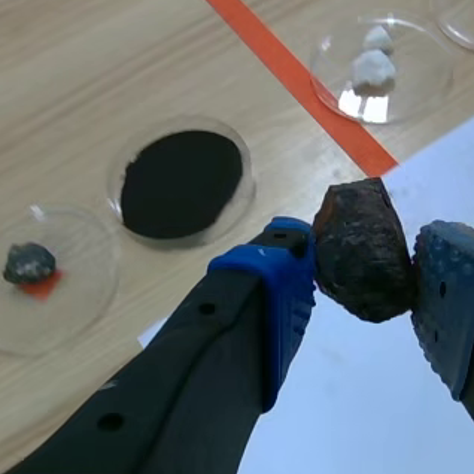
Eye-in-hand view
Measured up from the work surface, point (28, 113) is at 0.0cm.
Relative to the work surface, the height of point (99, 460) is 22.0cm.
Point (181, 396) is 21.1cm above the work surface.
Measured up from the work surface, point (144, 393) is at 21.2cm.
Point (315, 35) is 0.0cm above the work surface.
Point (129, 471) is 22.0cm above the work surface.
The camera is 29.2cm above the work surface.
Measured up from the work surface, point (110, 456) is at 21.9cm.
